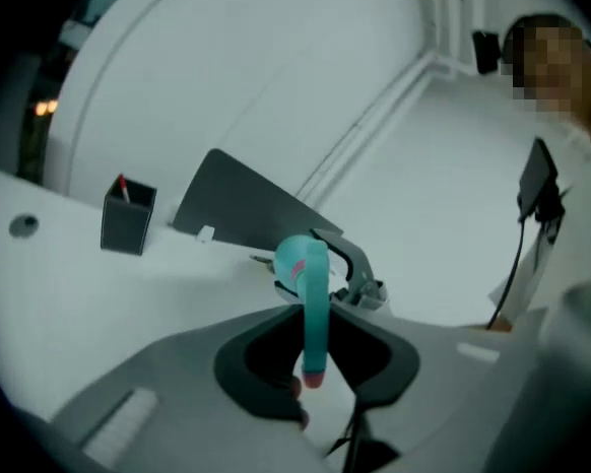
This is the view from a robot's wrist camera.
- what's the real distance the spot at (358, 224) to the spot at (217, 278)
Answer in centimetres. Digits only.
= 79.6
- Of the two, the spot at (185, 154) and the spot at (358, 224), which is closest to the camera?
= spot at (185, 154)
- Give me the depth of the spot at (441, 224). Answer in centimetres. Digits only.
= 61.7
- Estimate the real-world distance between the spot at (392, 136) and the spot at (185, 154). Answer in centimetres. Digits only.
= 119.7
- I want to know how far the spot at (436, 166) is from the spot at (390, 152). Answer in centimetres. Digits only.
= 30.8
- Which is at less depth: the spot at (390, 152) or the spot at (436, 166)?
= spot at (436, 166)
